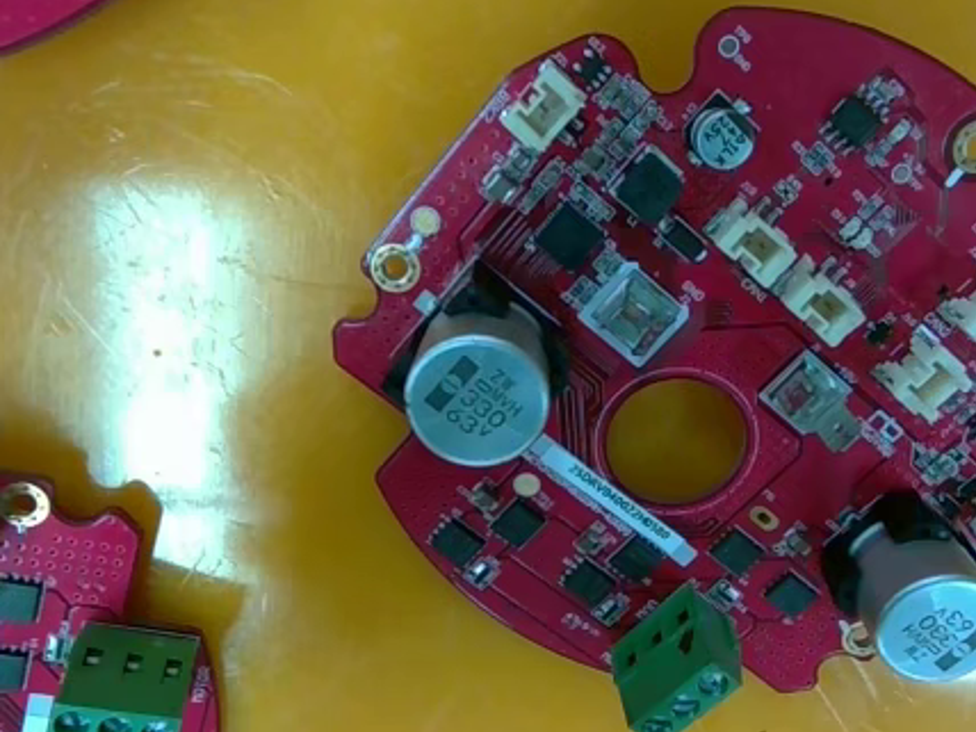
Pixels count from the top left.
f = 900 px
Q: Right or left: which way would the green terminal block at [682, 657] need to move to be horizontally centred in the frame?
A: left
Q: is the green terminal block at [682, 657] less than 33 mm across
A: yep
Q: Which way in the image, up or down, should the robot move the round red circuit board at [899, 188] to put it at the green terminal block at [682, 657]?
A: down
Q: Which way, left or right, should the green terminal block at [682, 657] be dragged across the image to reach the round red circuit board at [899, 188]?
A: right
